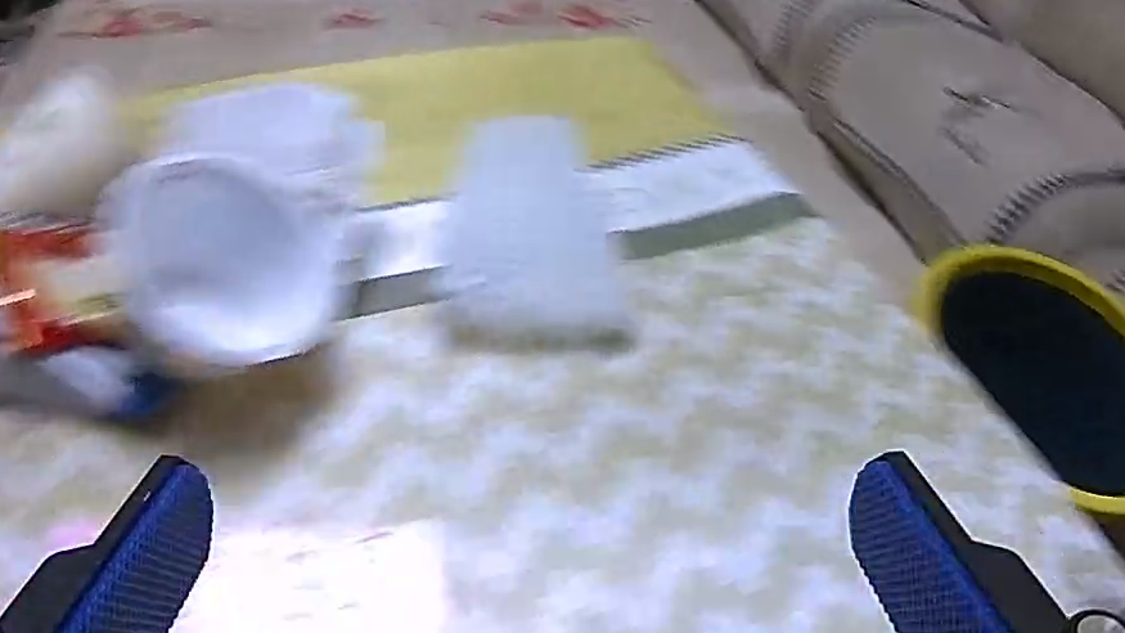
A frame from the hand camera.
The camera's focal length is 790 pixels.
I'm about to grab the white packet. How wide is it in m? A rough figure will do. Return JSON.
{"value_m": 0.08}
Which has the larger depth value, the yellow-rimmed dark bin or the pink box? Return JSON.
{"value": "yellow-rimmed dark bin"}
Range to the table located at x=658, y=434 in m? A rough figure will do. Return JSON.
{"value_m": 0.31}
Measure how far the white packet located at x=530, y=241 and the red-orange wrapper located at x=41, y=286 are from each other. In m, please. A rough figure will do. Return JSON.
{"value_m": 0.21}
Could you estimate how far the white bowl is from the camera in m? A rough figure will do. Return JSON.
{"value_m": 0.29}
